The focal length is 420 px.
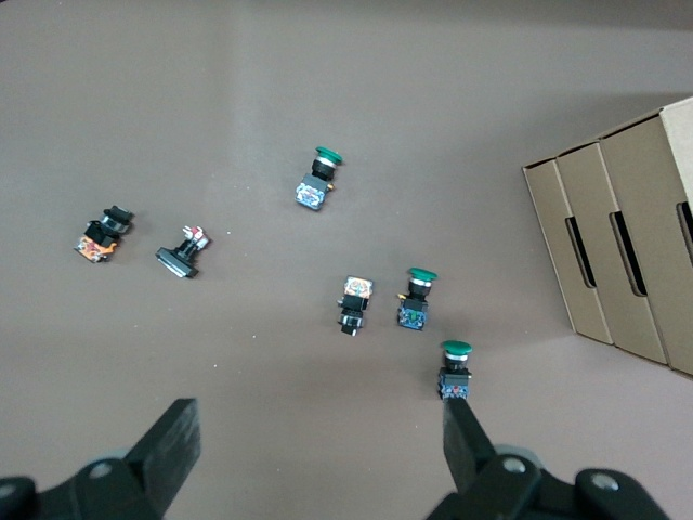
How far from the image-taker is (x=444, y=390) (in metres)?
0.549

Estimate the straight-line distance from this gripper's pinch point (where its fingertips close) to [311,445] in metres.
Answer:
0.461

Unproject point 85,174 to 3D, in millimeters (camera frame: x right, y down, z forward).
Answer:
(-356, -117, 560)

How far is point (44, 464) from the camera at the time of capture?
22.79 inches

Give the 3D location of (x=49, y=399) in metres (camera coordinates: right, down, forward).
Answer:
(-0.415, 0.190, 0.574)

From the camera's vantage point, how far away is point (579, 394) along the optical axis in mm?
576

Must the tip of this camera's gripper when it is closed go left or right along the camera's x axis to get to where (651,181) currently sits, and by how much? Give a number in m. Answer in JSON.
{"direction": "right", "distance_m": 0.265}

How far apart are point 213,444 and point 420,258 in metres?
0.384

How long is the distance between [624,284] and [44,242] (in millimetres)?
712

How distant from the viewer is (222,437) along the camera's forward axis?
1.895ft

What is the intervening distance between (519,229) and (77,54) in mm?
636

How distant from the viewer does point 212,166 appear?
560 mm

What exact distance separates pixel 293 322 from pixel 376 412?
168 mm

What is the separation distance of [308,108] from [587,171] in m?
0.345

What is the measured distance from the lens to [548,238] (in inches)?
21.85

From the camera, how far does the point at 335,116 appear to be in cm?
55.8

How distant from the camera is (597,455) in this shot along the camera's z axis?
0.581 m

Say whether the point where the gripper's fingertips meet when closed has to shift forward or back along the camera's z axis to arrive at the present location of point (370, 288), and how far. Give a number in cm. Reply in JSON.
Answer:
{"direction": "forward", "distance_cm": 38.2}

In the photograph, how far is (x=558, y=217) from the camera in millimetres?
515

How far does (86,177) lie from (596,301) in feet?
2.197

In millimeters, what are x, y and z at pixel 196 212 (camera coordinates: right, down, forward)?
(-205, -66, 563)

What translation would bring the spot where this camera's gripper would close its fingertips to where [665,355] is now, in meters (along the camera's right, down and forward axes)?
(0.317, 0.031, 0.238)
